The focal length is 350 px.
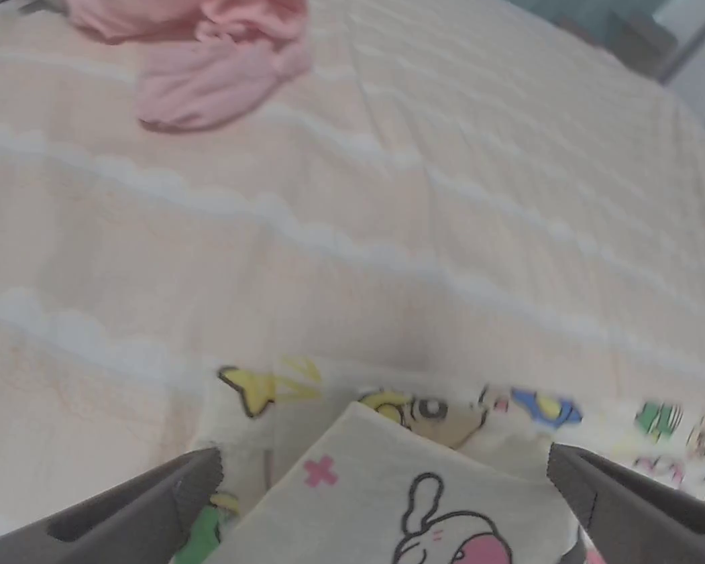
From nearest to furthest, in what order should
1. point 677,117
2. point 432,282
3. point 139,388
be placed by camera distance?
point 139,388
point 432,282
point 677,117

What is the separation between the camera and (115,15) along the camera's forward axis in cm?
17.2

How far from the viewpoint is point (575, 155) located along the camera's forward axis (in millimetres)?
319

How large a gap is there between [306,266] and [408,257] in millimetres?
52

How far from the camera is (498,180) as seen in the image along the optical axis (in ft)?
0.769

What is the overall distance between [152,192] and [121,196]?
15mm

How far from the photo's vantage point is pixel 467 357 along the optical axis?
0.503ft

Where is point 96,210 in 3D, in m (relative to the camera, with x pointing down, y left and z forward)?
(-0.032, 0.114, 0.135)

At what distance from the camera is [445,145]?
234 millimetres

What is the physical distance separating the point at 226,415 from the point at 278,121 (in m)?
0.161

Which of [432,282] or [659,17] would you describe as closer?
[432,282]

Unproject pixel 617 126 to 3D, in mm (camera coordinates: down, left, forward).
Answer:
(-273, -452, 467)

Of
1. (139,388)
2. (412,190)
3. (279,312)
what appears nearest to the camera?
(139,388)

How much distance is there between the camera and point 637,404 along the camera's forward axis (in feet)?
0.532

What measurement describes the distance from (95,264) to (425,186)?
6.87 inches

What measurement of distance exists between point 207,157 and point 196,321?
89 mm

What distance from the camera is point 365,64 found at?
263 millimetres

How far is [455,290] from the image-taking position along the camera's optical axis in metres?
0.170

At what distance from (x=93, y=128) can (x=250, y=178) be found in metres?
0.095

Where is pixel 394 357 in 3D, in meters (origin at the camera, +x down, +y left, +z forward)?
(0.031, -0.017, 0.143)

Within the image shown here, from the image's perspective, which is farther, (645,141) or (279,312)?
(645,141)

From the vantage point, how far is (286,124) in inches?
7.62

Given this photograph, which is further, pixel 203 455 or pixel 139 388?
pixel 139 388
